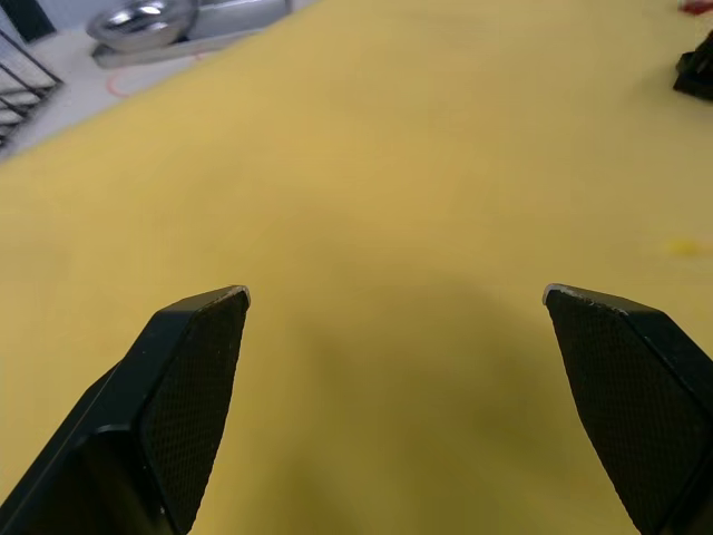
[request] Give me the depth of point (x=216, y=33). Reply in plain English.
[reply] Close to 50.1 centimeters.
[request] Point (x=153, y=371) vs point (x=71, y=110): is the first one nearer the camera? Answer yes or no.
[reply] yes
[request] In this picture, how far from the camera is point (x=233, y=372)? Reply in plain English.
[reply] Approximately 9.1 centimeters.
[request] Estimate depth: point (x=123, y=368). Reply in plain English.
[reply] It's 6.2 centimeters away.
[request] Kindly provide the distance between point (x=700, y=58) and point (x=71, y=110). Reply in plain English.
[reply] Estimated: 48.4 centimeters.
[request] how far behind point (x=176, y=395), depth-wise, is point (x=700, y=58)? Reply in plain English.
[reply] The gap is 15.8 centimeters.
